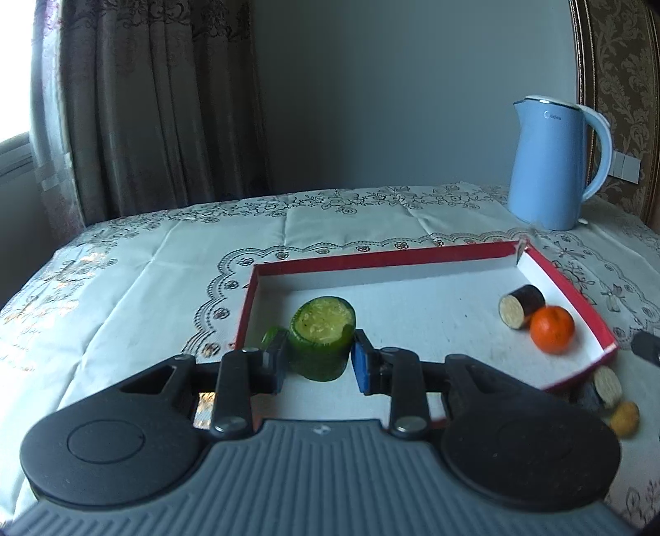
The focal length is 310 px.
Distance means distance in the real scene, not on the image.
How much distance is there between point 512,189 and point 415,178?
684 millimetres

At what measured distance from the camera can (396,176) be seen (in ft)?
3.812

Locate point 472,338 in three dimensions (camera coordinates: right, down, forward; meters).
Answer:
(0.135, 0.068, 0.244)

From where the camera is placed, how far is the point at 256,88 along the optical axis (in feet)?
3.702

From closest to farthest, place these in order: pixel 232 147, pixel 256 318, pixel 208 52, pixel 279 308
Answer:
pixel 256 318 → pixel 279 308 → pixel 208 52 → pixel 232 147

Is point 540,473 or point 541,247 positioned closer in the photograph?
point 540,473

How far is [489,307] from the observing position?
275 millimetres

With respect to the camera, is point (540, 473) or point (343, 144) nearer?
point (540, 473)

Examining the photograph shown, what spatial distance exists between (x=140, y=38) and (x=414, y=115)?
3.173ft

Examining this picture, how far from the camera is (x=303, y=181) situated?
4.233ft

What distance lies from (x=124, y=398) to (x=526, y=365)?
27.2cm

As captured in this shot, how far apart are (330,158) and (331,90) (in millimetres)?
278

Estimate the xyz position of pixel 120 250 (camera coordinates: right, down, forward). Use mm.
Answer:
(-340, -20, 441)

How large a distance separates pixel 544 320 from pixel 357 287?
0.622ft

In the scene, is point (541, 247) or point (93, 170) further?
point (93, 170)

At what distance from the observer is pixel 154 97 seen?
27.06 inches

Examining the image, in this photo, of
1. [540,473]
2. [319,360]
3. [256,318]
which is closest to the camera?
[540,473]

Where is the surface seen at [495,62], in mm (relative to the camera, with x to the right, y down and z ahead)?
(625, -714, 799)

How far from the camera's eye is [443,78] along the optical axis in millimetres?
915

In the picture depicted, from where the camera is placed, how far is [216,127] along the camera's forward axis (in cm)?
105.9

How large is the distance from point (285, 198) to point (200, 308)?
0.334m

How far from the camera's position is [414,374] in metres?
0.083

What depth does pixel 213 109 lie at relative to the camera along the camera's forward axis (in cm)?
102.1
